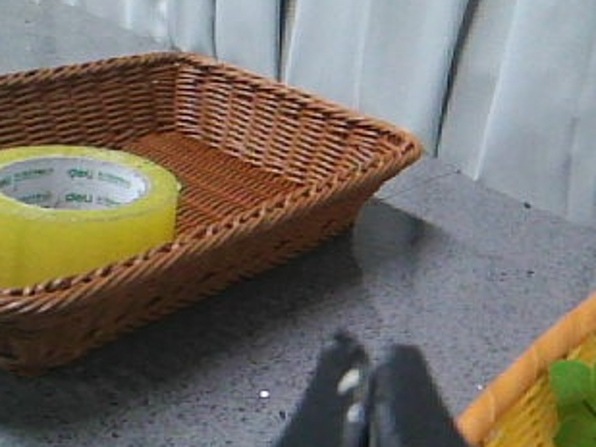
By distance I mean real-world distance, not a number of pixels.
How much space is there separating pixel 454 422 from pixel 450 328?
461 mm

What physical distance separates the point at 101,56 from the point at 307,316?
46.0 cm

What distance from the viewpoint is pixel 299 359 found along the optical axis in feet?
1.626

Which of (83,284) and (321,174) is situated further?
(321,174)

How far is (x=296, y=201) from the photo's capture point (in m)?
0.519

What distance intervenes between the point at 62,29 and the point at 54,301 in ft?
2.023

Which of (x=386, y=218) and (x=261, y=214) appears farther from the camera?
(x=386, y=218)

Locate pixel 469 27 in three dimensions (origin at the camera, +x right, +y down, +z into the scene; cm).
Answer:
(13.9, -15.9, 75.0)

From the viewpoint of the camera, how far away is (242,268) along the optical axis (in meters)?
0.538

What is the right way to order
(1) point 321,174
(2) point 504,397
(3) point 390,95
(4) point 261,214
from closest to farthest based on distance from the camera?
(2) point 504,397 < (4) point 261,214 < (1) point 321,174 < (3) point 390,95

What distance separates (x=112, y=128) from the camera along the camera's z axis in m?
0.683

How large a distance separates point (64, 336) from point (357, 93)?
0.443 metres

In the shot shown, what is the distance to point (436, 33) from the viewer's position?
2.465 feet

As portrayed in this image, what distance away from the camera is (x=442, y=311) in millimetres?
563

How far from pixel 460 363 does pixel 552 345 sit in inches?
4.23

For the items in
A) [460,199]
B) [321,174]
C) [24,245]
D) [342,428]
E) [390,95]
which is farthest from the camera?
[390,95]

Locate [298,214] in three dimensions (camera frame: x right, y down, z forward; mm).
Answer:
(0, -5, 515)

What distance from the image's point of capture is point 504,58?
70.3 cm

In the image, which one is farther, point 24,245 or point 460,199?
point 460,199

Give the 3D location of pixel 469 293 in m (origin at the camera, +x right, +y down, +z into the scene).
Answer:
(0.107, 0.044, 0.588)

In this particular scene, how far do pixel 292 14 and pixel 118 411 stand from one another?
0.503 metres

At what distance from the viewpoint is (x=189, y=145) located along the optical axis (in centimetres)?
70.4

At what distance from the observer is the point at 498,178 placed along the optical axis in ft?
2.437
